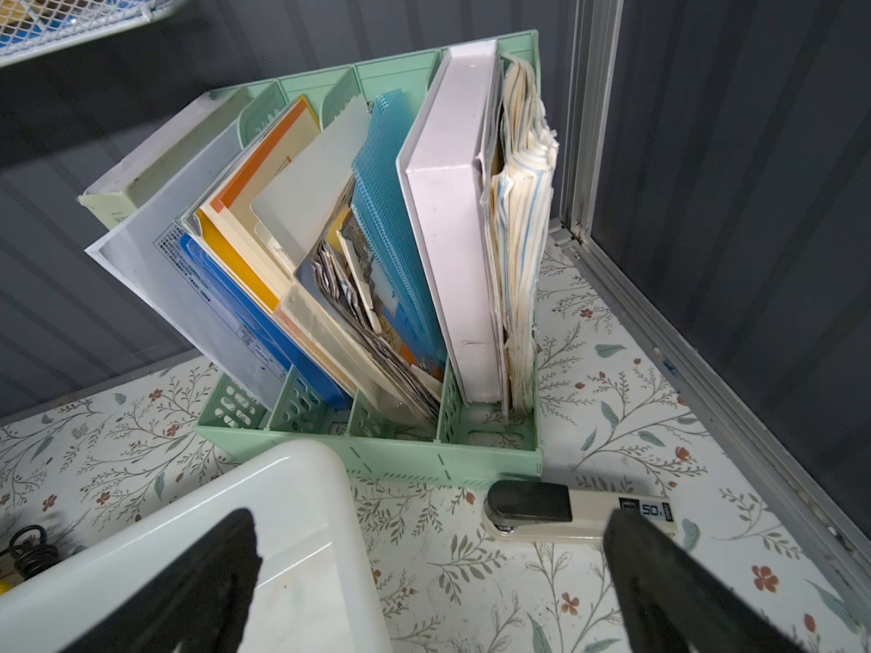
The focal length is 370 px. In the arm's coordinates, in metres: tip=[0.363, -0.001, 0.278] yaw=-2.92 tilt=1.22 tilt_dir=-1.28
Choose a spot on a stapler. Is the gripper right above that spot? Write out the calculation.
Stapler: pixel (532, 511)
Going straight down, the gripper lands at: (503, 636)
Gap right in the picture ≈ 0.033 m
Gap up in the picture ≈ 0.069 m
Picture right, in the arm's axes = (cos(yaw), sin(yaw)) = (cos(-2.92), sin(-2.92)) = (-0.976, -0.220)
Picture up, in the arm's axes = (-sin(yaw), cos(yaw)) = (0.220, -0.976)
Move = gap right × picture right + gap up × picture up = 0.033 × (-0.976, -0.220) + 0.069 × (0.220, -0.976) = (-0.017, -0.075) m
New position = tip + move = (0.363, -0.001) + (-0.017, -0.075) = (0.346, -0.076) m
Length of the move = √((-0.017)² + (-0.075)²) = 0.077 m
Lined up (within 0.02 m)? 0.077 ≥ 0.02, so no
